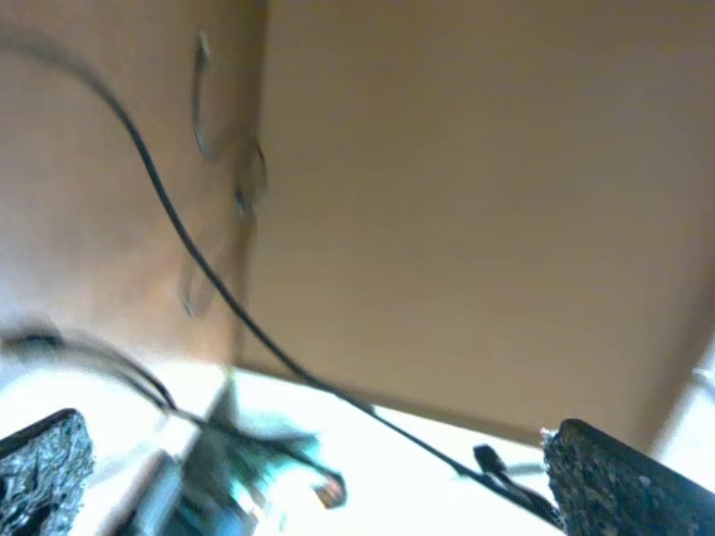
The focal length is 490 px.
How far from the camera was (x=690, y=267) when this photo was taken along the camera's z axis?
802 millimetres

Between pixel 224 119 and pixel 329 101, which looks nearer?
pixel 224 119

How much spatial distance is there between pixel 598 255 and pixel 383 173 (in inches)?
14.84

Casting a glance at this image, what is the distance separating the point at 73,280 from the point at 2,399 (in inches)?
3.75

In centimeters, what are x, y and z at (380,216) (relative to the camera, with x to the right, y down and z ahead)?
(3.8, -8.8, 83.6)

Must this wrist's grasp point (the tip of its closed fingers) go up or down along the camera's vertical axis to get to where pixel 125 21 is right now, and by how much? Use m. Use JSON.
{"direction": "up", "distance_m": 0.226}

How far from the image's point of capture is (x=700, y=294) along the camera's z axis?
814 millimetres

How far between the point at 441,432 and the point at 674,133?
0.644 metres

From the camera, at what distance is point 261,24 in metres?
0.698

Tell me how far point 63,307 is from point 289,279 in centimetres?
55.5

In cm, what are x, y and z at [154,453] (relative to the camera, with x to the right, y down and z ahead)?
(-24.9, 22.7, 57.6)

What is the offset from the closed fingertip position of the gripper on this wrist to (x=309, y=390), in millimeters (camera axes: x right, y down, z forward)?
(-91, 211, 868)

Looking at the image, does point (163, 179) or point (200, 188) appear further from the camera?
point (200, 188)

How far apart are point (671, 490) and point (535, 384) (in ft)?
2.946

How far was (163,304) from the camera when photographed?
52.9 cm

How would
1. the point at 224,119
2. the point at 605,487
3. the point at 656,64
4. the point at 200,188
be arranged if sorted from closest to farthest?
the point at 605,487
the point at 200,188
the point at 224,119
the point at 656,64

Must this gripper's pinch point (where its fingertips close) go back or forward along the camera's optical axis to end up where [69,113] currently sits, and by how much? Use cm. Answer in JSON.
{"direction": "forward", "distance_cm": 22.2}

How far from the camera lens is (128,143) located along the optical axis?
1.305ft

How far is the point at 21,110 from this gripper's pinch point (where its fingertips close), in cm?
29.3

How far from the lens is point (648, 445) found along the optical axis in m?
0.916

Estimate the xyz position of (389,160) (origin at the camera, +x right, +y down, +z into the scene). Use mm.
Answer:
(52, -178, 804)

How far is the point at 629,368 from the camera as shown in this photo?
2.856 ft

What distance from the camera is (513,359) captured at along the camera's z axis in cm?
89.1

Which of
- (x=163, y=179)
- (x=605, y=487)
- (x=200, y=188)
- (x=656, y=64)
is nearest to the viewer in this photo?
(x=605, y=487)

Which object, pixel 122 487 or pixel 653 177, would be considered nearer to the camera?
pixel 122 487

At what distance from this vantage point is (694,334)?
0.836 meters

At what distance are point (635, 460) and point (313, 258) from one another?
809 millimetres
